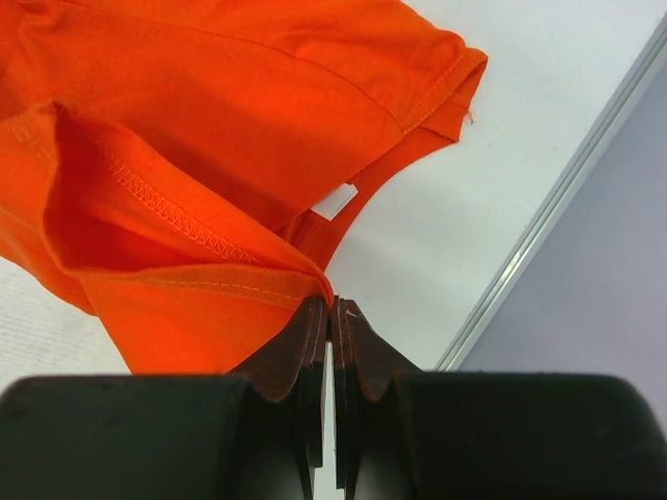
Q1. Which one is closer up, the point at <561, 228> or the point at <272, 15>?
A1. the point at <272, 15>

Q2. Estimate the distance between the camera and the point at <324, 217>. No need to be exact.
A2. 11 inches

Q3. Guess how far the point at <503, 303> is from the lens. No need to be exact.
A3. 13 inches

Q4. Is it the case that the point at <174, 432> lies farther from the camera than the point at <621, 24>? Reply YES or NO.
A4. NO

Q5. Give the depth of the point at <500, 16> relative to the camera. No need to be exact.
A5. 10 inches

